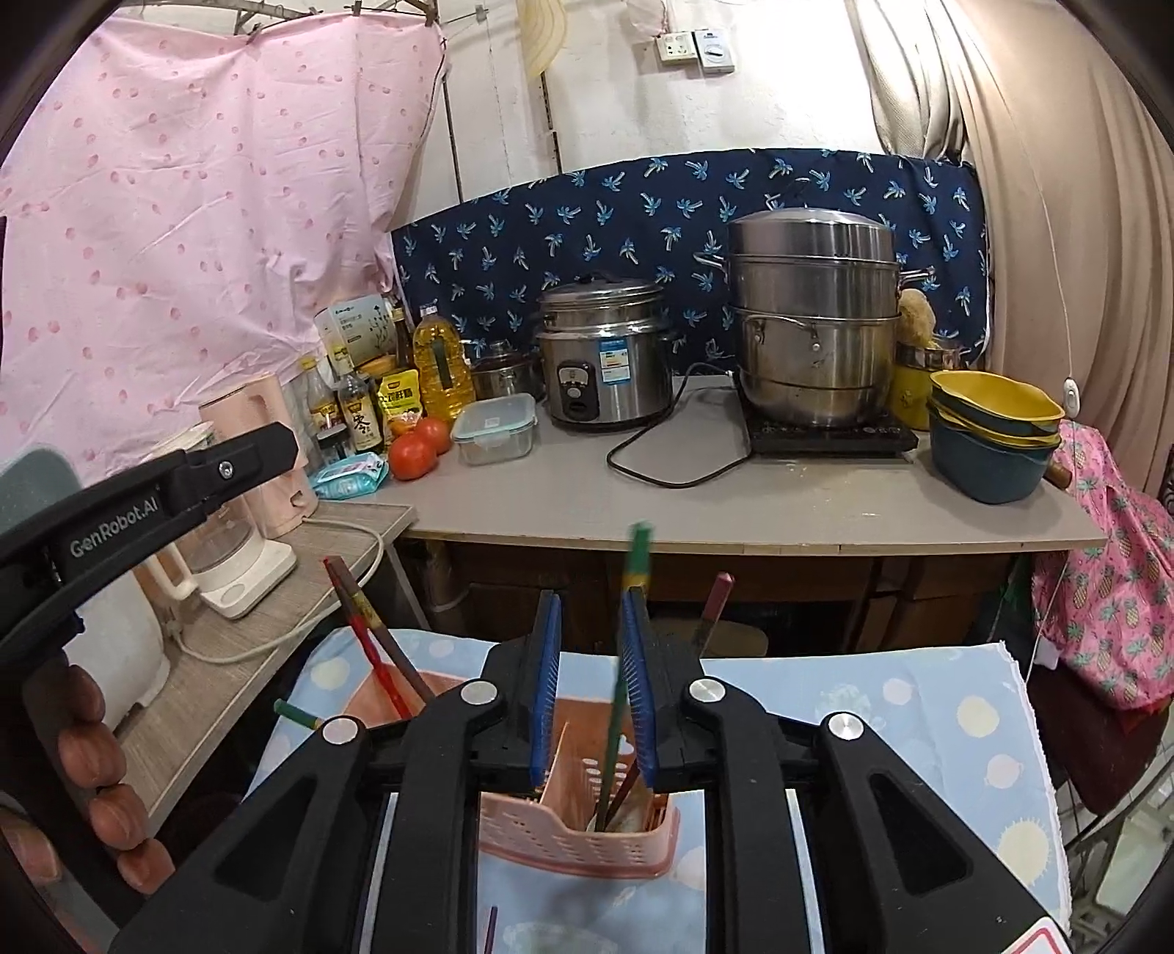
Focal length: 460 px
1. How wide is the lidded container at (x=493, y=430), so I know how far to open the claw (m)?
Approximately 0.143 m
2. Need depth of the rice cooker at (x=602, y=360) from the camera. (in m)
Approximately 0.737 m
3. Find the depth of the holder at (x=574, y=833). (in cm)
Approximately 18.3 cm
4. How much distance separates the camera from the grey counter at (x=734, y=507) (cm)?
Approximately 55.8 cm
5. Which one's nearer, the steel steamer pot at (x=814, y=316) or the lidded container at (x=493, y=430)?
The steel steamer pot
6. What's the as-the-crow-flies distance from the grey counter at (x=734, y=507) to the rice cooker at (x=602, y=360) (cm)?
Approximately 34.0 cm
